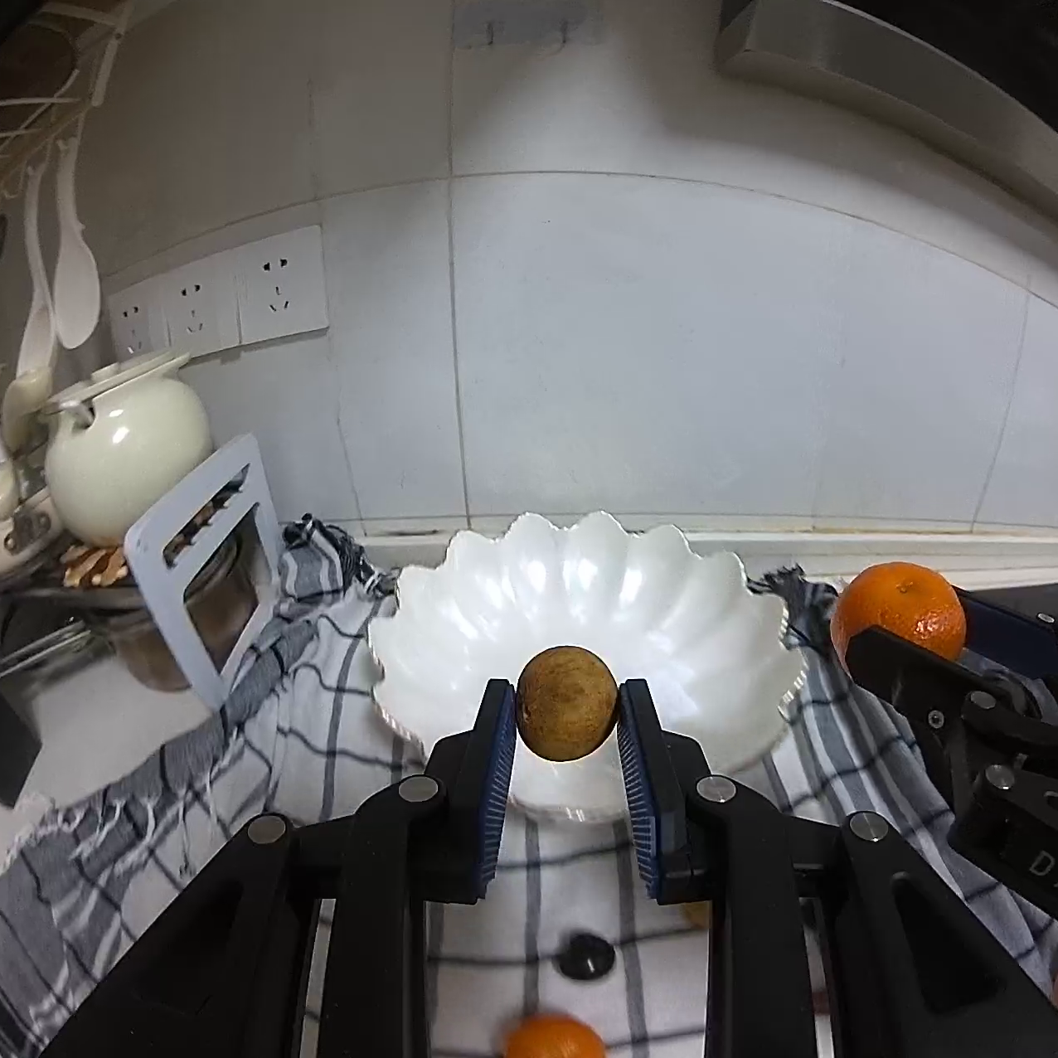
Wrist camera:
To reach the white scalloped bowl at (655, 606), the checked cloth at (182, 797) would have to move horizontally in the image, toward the right.
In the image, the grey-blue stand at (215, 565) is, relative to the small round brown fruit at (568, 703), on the left.
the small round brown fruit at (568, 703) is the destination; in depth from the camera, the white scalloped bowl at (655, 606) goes closer
